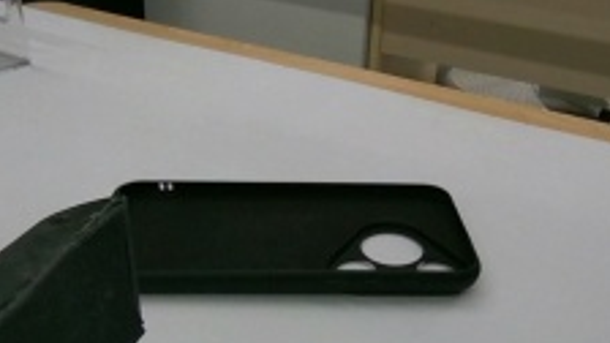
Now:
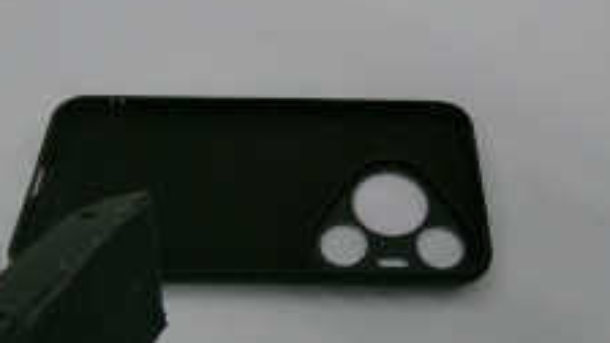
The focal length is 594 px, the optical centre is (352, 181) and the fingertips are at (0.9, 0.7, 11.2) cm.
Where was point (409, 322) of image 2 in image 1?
[417, 318]
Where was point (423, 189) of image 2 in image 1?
[418, 242]
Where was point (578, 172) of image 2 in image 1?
[545, 233]
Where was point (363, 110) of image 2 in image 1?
[364, 193]
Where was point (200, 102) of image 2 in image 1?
[233, 185]
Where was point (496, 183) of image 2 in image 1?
[479, 238]
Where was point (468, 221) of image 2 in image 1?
[458, 254]
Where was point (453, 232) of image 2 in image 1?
[446, 264]
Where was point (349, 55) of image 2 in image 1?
[350, 169]
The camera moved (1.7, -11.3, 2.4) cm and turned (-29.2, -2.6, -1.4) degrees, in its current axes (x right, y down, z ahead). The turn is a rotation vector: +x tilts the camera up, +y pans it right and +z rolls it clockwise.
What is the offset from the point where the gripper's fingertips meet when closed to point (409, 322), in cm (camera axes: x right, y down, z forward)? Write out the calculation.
Match in image 1: (417, 318)
Lens distortion: small
Corrected for the turn = (417, 318) rotated by (29.2, 2.6, 1.4) degrees = (447, 10)
Parallax in y = 10 - 322 = -312 px
Pixels from centre = 10 - 181 = -171 px
Depth = (focal length * move down - pixels from centre * move ahead) / parallax = (594 * (-11.3) - (-171) * 2.4) / (-312) = (-6712.2 - (-410.4)) / (-312) = -6301.8 / (-312) = 20.2 cm
Right of the camera = (x - centre x) * depth / focal length = (409 - 352) * 20.2 / 594 = 1.9 cm
Down from the camera = (y - centre y) * depth / focal length = (322 - 181) * 20.2 / 594 = 4.8 cm
From the fingertips = (right, down, depth) - fingertips = (1.9, 4.8, 20.2) - (0.9, 0.7, 11.2) = (1.0, 4.1, 9.0) cm
If I closed now, would that point be between the fingertips? no
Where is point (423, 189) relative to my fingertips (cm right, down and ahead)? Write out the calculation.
Match in image 1: (418, 242)
Lens distortion: small
Corrected for the turn = (418, 242) rotated by (29.2, 2.6, 1.4) degrees = (455, -74)
Parallax in y = -74 - 189 = -263 px
Pixels from centre = -74 - 181 = -255 px
Depth = (focal length * move down - pixels from centre * move ahead) / parallax = (594 * (-11.3) - (-255) * 2.4) / (-263) = (-6712.2 - (-612)) / (-263) = -6100.2 / (-263) = 23.2 cm
Right of the camera = (x - centre x) * depth / focal length = (423 - 352) * 23.2 / 594 = 2.8 cm
Down from the camera = (y - centre y) * depth / focal length = (189 - 181) * 23.2 / 594 = 0.3 cm
From the fingertips = (right, down, depth) - fingertips = (2.8, 0.3, 23.2) - (0.9, 0.7, 11.2) = (1.9, -0.4, 12.0) cm
If I closed now, would that point be between the fingertips? no
